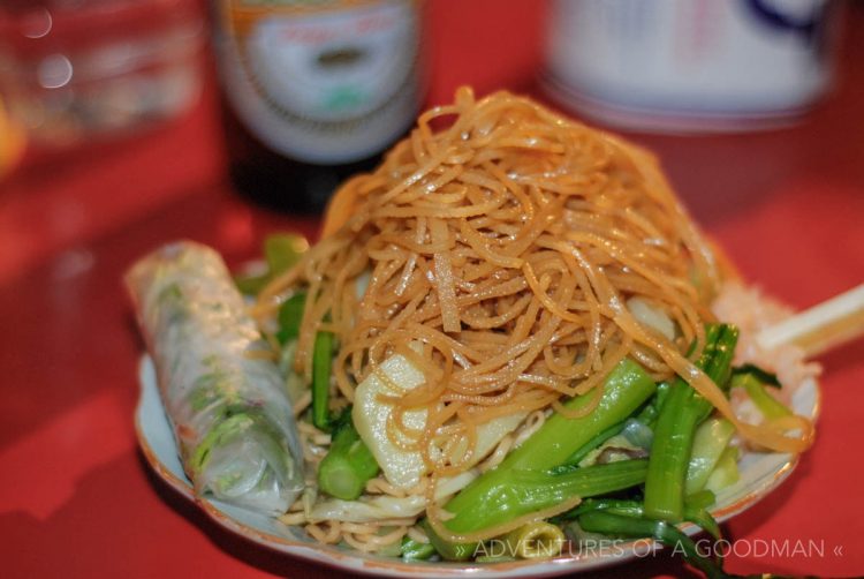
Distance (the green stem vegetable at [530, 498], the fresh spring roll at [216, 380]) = 10.3 centimeters
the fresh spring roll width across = 3.4 centimeters
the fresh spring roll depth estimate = 49.2 centimeters
